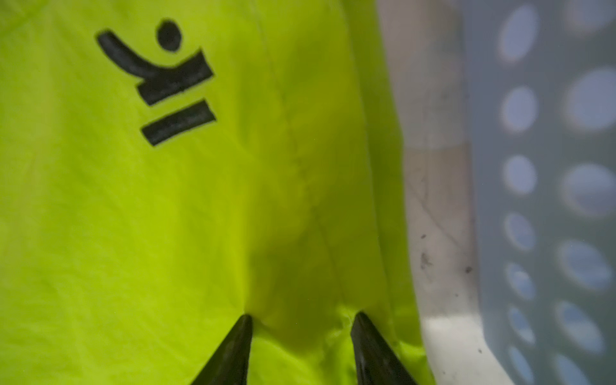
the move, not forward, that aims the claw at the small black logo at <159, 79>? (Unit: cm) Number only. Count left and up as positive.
[4.7, 9.0]

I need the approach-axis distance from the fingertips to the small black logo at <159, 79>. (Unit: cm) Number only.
2.2

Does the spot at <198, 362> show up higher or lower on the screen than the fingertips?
lower

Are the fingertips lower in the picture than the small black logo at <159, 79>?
yes

